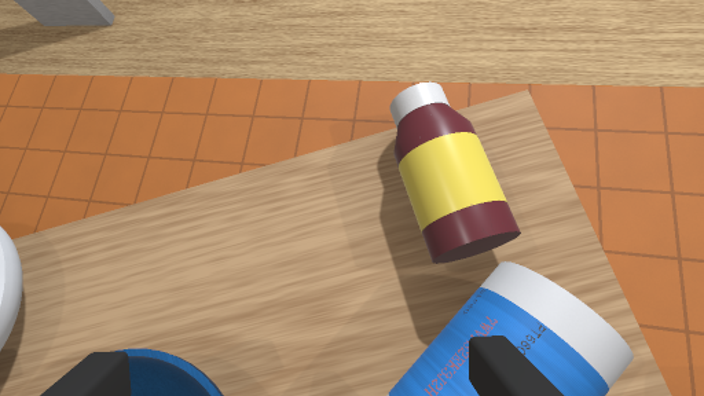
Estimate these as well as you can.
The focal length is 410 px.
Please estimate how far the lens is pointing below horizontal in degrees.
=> 69
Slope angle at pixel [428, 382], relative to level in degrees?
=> 48
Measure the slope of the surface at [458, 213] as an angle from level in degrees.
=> 15
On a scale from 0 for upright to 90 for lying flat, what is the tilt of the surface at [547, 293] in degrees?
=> 68
